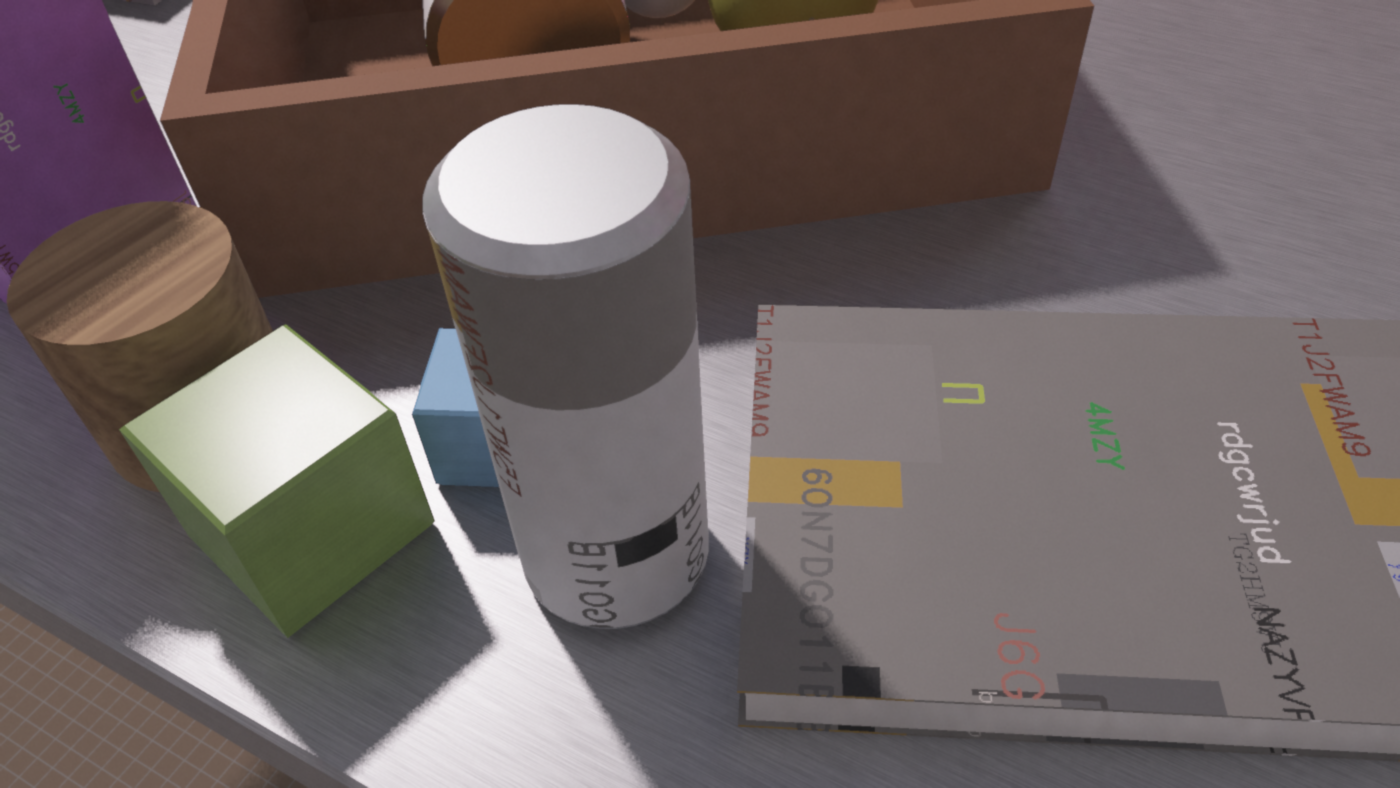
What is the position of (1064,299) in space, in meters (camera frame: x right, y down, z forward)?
(0.125, -0.032, 0.382)

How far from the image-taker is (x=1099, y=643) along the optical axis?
0.273m

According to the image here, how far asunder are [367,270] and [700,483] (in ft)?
0.584

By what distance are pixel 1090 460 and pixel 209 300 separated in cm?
24.7

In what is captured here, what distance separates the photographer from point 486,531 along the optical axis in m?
0.326

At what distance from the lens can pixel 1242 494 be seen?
30.1 cm

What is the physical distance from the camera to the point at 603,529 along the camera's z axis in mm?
264

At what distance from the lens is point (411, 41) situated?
50.7 centimetres

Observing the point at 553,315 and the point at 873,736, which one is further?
the point at 873,736

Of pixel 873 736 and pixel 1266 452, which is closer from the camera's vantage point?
pixel 873 736

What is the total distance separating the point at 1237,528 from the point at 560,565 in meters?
0.177

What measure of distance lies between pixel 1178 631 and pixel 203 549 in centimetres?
26.4

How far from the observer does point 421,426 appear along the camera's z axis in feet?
1.038

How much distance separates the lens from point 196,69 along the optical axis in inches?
14.21

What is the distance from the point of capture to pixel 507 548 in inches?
12.65

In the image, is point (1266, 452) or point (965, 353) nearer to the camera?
point (1266, 452)

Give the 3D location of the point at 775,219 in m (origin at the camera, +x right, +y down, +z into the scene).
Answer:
(0.028, -0.064, 0.411)
